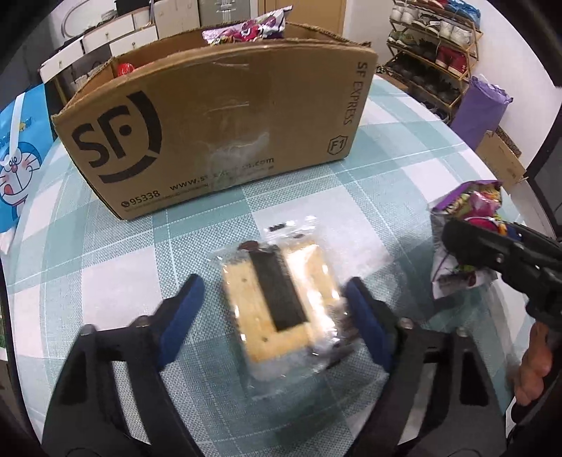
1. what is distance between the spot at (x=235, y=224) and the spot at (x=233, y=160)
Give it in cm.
Estimated: 5.0 centimetres.
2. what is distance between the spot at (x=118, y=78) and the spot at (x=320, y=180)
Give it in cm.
Estimated: 17.7 centimetres.
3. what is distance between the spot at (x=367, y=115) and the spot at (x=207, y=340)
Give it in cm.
Estimated: 33.1 centimetres.
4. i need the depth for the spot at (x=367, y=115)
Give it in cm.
About 27.2 centimetres from the camera.
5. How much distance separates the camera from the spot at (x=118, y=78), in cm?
Roughly 7.5 centimetres from the viewpoint.
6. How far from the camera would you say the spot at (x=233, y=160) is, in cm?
Estimated at 16.2 centimetres.
